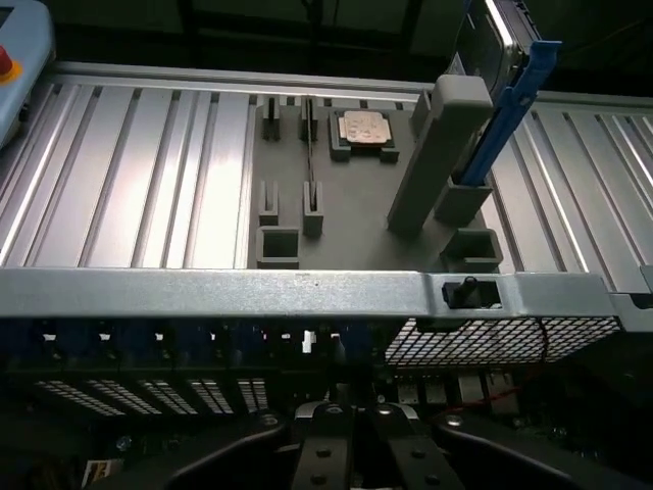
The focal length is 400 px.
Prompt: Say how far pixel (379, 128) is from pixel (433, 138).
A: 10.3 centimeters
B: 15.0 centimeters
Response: B

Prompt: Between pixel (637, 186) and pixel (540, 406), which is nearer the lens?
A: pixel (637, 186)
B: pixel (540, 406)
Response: B

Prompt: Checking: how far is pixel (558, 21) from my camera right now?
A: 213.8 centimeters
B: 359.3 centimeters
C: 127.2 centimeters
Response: C

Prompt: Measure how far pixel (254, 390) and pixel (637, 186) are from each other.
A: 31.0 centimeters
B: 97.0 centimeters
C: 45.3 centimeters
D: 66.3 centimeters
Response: C

